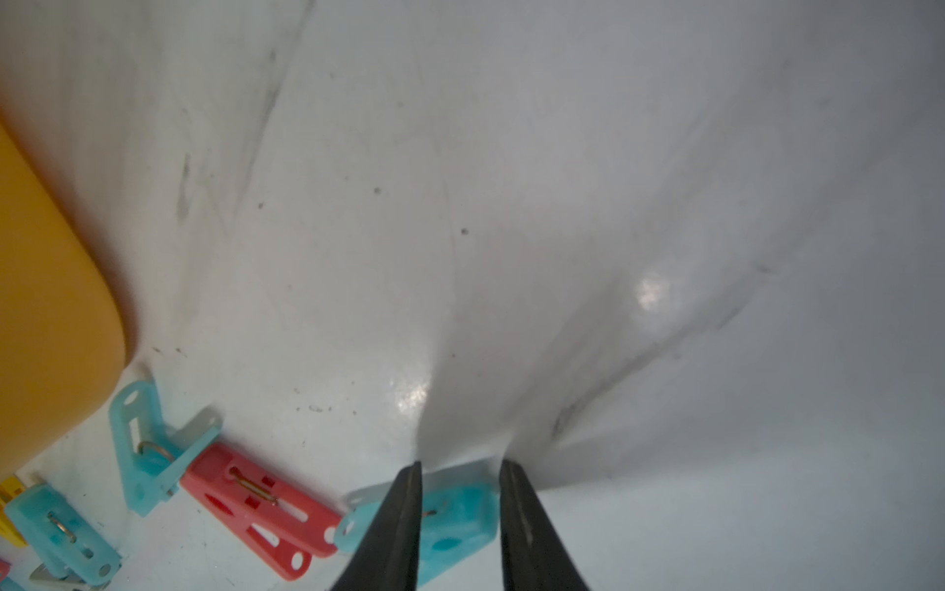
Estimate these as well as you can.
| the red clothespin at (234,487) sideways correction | Left 7.6 cm |
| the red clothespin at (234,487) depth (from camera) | 11.0 cm |
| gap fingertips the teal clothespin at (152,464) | 11.1 cm |
